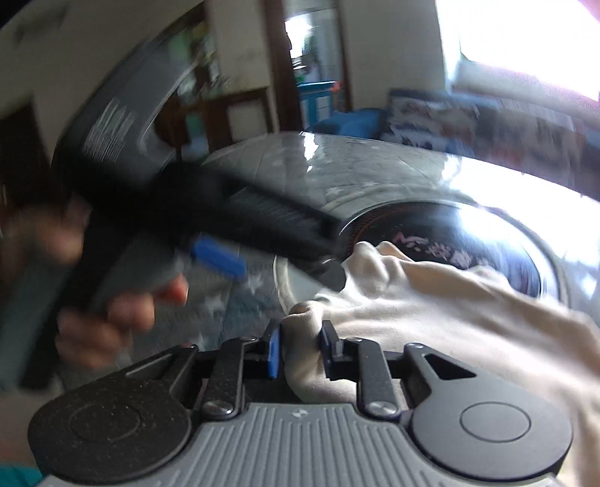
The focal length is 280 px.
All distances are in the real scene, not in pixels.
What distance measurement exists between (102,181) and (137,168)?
0.017 meters

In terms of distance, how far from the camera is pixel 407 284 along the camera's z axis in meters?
0.214

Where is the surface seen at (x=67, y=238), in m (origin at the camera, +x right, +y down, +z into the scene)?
(-0.096, -0.009, 0.086)

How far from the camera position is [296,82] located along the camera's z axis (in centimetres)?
243.9

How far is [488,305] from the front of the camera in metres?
0.175

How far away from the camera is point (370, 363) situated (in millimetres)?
78

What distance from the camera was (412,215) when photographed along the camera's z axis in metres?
0.326

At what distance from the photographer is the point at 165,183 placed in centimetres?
10.2

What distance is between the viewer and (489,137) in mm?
1294

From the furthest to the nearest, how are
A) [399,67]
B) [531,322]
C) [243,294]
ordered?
1. [399,67]
2. [243,294]
3. [531,322]

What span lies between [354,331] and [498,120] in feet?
5.870

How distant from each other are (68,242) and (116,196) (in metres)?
0.029

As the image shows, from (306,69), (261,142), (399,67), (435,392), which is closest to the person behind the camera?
(435,392)

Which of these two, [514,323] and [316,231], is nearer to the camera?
[316,231]

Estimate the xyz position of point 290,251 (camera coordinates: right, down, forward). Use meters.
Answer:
(-0.004, -0.004, 0.124)

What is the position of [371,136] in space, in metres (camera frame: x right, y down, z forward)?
(0.444, -0.765, 1.573)

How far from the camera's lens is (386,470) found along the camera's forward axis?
0.037m

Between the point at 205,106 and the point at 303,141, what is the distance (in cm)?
234.7

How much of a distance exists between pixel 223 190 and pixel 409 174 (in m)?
0.404

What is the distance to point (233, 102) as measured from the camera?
8.201ft

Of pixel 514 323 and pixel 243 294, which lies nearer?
pixel 514 323

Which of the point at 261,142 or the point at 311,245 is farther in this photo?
the point at 261,142

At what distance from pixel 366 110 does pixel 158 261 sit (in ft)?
6.554
